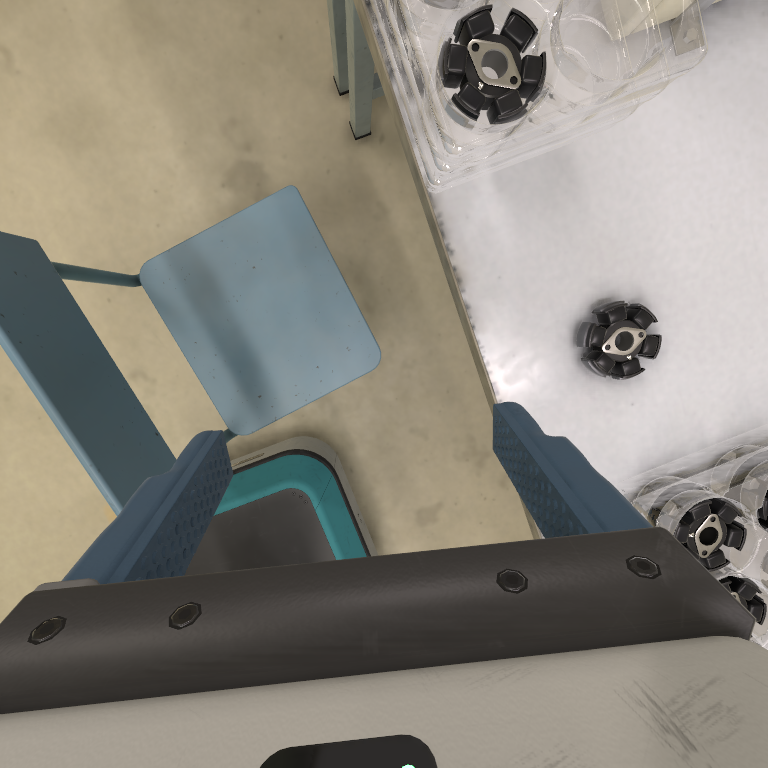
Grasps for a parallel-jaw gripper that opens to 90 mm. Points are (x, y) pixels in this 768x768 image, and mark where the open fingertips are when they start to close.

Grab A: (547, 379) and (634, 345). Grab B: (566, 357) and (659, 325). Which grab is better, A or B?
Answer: B

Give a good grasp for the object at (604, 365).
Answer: [[604, 389], [620, 290]]

